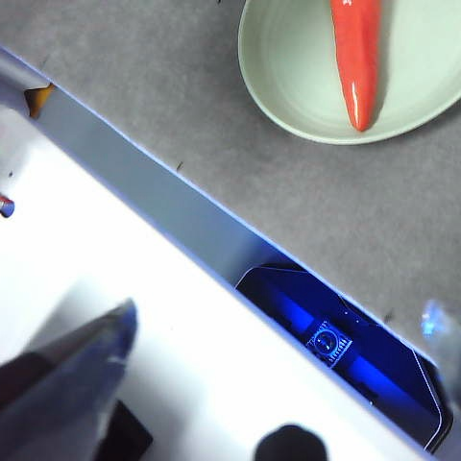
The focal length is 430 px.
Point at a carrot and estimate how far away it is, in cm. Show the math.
Pixel: (357, 57)
Edge pixels: (338, 65), (377, 65)
Span in the image = 377 − 338 = 39 px
Actual span ≈ 2.8 cm
Distance = focal length × actual span / span in the image = 430 × 2.8 / 39 = 30.9 cm
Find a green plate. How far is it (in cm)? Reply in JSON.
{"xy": [287, 66], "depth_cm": 35.8}
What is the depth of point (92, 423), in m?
0.105
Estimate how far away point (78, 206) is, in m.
0.416
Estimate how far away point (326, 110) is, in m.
0.336
